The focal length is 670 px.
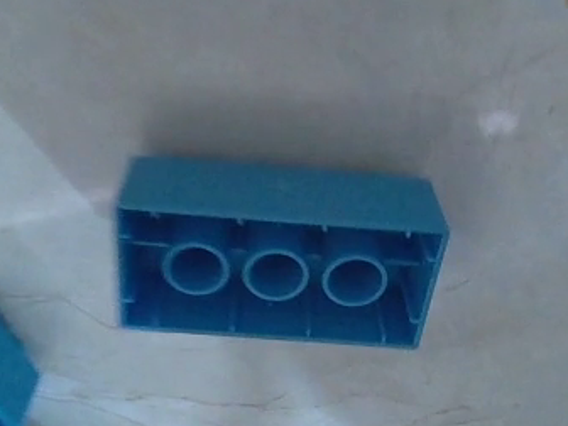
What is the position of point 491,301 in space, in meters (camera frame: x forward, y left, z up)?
(0.166, -0.051, -0.022)

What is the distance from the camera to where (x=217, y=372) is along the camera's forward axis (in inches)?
7.03

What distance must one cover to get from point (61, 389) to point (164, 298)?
0.06 meters

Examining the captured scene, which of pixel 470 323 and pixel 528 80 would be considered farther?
pixel 470 323

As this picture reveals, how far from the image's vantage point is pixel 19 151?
0.467ft

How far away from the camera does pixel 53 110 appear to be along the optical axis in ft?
0.45

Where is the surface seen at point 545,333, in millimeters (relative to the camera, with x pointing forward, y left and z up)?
(172, -67, -31)

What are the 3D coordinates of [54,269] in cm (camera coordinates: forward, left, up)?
(16.0, 5.5, -1.4)

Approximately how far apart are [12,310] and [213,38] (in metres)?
0.09

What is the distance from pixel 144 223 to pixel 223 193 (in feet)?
0.05

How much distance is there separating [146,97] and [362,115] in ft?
0.15

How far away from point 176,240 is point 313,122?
0.125 feet

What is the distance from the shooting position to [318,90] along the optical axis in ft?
0.45

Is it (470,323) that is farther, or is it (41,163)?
(470,323)

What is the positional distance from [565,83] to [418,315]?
2.21 inches

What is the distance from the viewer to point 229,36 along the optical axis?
0.425 ft

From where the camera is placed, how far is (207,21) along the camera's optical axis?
128 millimetres

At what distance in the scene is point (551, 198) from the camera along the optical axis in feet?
0.49

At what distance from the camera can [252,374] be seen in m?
0.18

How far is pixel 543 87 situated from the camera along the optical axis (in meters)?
0.14

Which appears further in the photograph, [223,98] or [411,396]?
[411,396]
